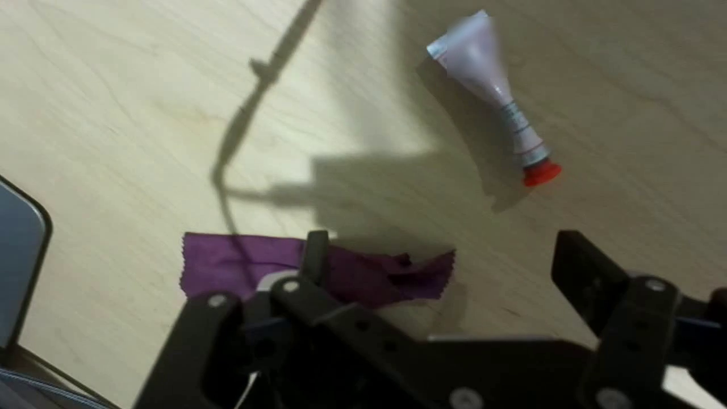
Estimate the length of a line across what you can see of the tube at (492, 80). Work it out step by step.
Real span ≈ 8.1 cm
Opposite edges: (453, 27), (559, 172)
Span in the image = √((559 − 453)² + (172 − 27)²) = 180 px
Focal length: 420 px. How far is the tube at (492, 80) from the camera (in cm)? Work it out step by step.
Depth = focal length × real span ÷ span in the image = 420 × 8.1 ÷ 180 = 18.9 cm
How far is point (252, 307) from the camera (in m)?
0.11
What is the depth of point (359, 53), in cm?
20.4
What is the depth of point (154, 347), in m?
0.33
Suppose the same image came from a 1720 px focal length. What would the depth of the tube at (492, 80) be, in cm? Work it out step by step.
Depth = focal length × real span ÷ span in the image = 1720 × 8.1 ÷ 180 = 77.4 cm
